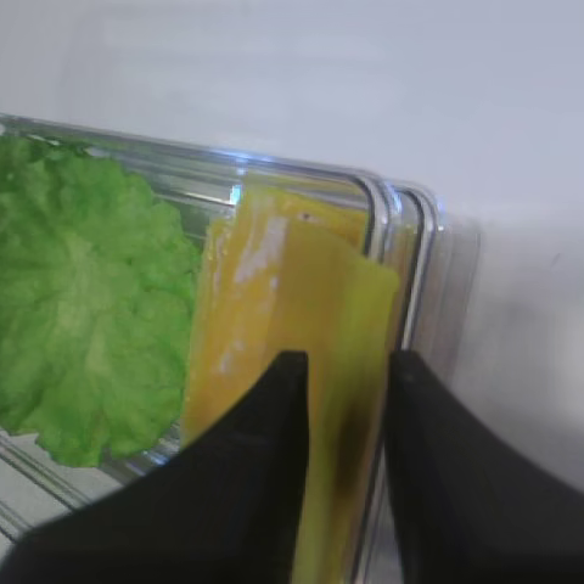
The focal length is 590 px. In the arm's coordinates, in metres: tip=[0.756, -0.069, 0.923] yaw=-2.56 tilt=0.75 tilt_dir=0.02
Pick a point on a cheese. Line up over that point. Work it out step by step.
Cheese: pixel (321, 330)
Where the gripper would land: (372, 428)
Offset right in the picture: about -0.013 m
Offset up in the picture: about 0.020 m
Picture right, in the arm's axes = (cos(yaw), sin(yaw)) = (cos(-2.56), sin(-2.56)) = (-0.836, -0.549)
Picture up, in the arm's axes = (-sin(yaw), cos(yaw)) = (0.549, -0.836)
Move = offset right * picture right + offset up * picture up = -0.013 * (-0.836, -0.549) + 0.020 * (0.549, -0.836) = (0.022, -0.010) m
New position = tip + move = (0.756, -0.069) + (0.022, -0.010) = (0.778, -0.079) m
Length of the move = sqrt(0.022^2 + (-0.010)^2) = 0.024 m
Lined up already (within 0.02 m)? 0.024 >= 0.02, so no
